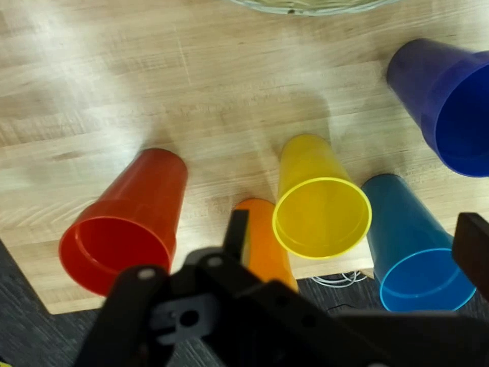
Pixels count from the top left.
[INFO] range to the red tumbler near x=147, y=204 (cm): 32.8
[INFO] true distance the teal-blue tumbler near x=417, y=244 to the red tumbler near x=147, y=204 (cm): 23.8
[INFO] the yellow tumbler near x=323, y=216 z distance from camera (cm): 37.9
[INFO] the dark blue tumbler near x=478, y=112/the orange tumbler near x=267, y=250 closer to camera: dark blue tumbler
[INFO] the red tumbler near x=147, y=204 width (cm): 8.6
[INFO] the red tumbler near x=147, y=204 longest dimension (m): 0.147
